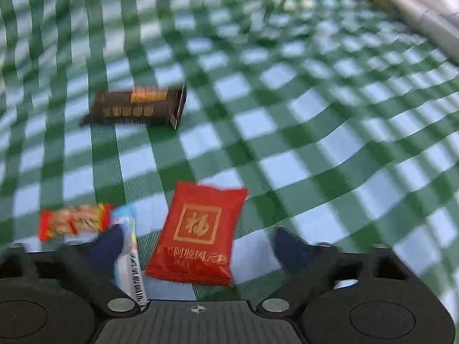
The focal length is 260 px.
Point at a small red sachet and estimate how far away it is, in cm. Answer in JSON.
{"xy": [194, 245], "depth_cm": 16.5}
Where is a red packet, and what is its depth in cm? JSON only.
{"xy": [85, 218], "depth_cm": 19.2}
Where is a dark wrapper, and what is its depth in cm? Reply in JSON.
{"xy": [148, 106], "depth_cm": 25.7}
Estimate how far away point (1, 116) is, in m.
0.311
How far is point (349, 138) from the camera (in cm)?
20.5
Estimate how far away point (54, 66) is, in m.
0.356
